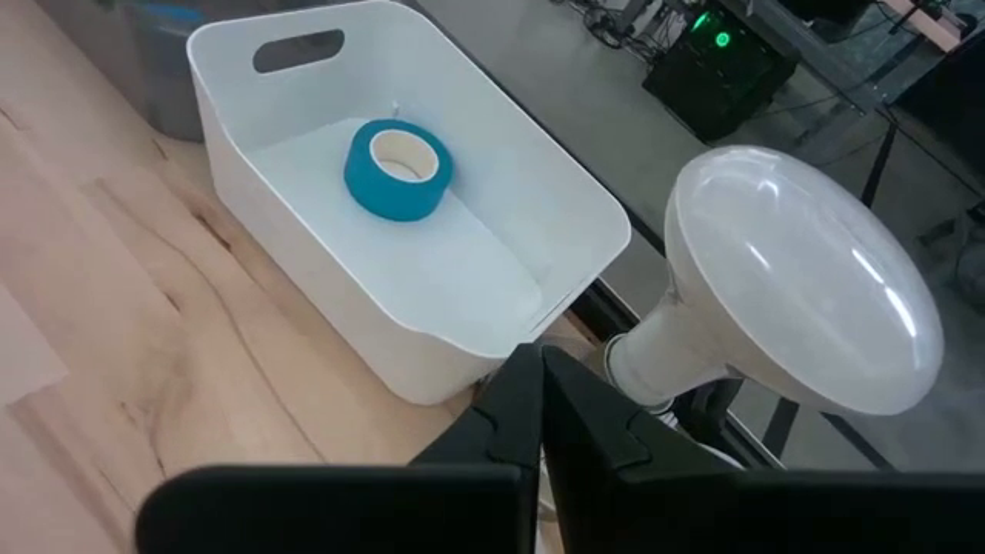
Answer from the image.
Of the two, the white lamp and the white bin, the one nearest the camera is the white lamp.
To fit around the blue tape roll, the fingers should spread 2.4 in.
